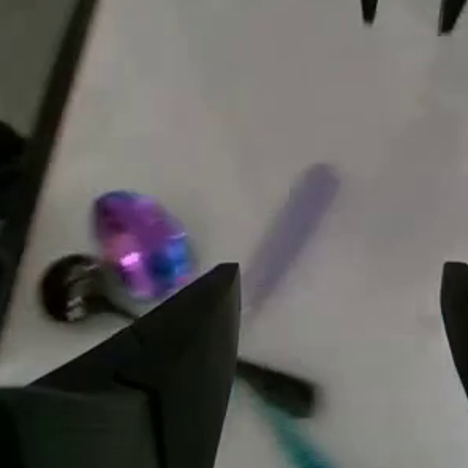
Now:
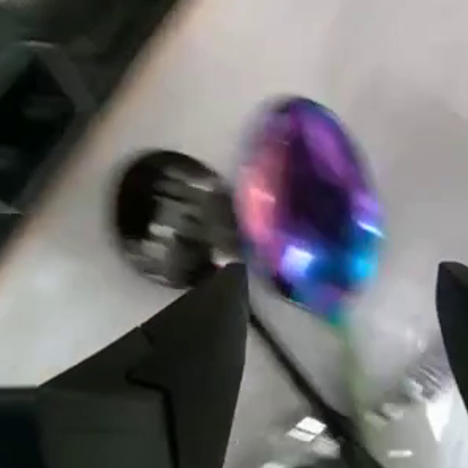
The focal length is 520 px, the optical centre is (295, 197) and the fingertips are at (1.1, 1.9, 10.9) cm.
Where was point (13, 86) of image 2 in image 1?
out of view
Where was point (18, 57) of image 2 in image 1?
out of view
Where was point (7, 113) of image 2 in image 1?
out of view
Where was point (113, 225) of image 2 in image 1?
[46, 311]
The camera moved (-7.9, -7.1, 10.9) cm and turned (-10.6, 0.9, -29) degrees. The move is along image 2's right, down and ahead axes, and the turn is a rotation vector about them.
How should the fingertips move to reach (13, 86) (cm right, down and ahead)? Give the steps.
Match in image 1: out of view, so can't triangulate
Depth ≈ 13.0 cm
Right of the camera = (x - centre x) * depth / focal length = (13 - 295) * 13.0 / 520 = -7.0 cm
Down from the camera = (y - centre y) * depth / focal length = (86 - 197) * 13.0 / 520 = -2.8 cm
Offset = (right, down, depth) - fingertips = (-7.0, -2.8, 13.0) - (1.1, 1.9, 10.9) = (-8.1, -4.7, 2.1) cm
Between the fingers? no
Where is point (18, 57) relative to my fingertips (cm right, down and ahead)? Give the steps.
Match in image 1: out of view, so can't triangulate
Depth ≈ 12.9 cm
Right of the camera = (x - centre x) * depth / focal length = (18 - 295) * 12.9 / 520 = -6.9 cm
Down from the camera = (y - centre y) * depth / focal length = (57 - 197) * 12.9 / 520 = -3.5 cm
Offset = (right, down, depth) - fingertips = (-6.9, -3.5, 12.9) - (1.1, 1.9, 10.9) = (-8.0, -5.4, 2.0) cm
Between the fingers? no
